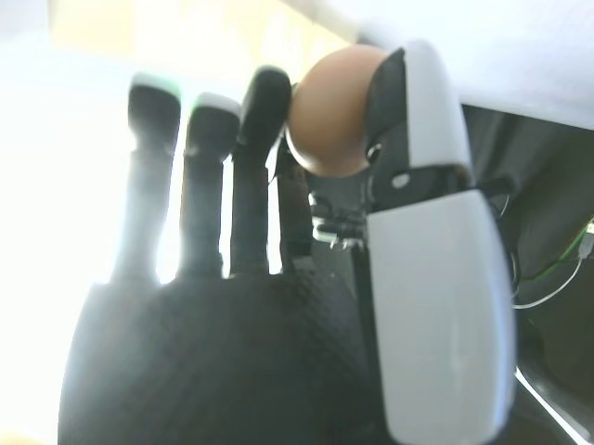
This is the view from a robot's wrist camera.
I'd like the distance from the camera to pixel [582, 248]. Roughly is fine.
=> 62 centimetres, roughly.
Judging from the image, how far is pixel [43, 229] from pixel [7, 180]? Roughly is fine.
=> About 7 centimetres.
Roughly how far is pixel [556, 100] from pixel [582, 248] in the actual scene? Roughly is fine.
=> It comes to 43 centimetres.
Of the two, pixel [556, 100] and pixel [458, 23], which is closest to the camera?
=> Pixel [458, 23] sits closer.
camera to pixel [7, 180] distance pls
Roughly is fine.
=> Roughly 30 centimetres from the viewpoint.
Camera-to-pixel [45, 113] range? Roughly is fine.
=> Approximately 31 centimetres.
Quick check: how far is pixel [45, 113] from pixel [12, 302]? Roughly is fine.
=> It comes to 24 centimetres.
